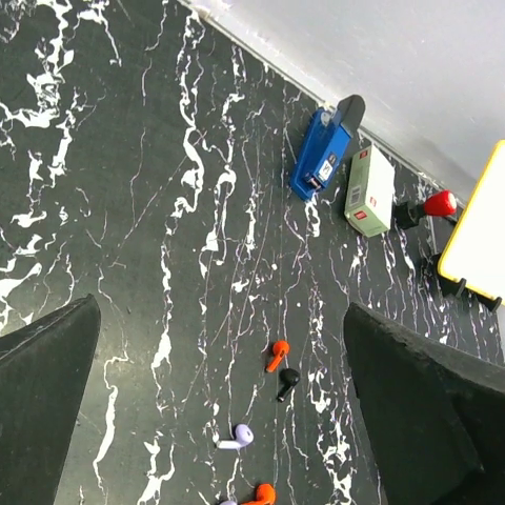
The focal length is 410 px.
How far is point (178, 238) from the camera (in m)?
0.355
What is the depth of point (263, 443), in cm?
36.0
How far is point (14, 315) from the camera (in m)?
0.260
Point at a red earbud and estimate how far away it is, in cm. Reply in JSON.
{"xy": [279, 355], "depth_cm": 38.1}
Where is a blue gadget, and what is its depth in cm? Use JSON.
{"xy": [321, 155], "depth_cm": 46.2}
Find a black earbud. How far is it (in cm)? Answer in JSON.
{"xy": [286, 382], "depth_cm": 39.0}
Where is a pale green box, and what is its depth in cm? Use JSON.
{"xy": [368, 192], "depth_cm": 50.4}
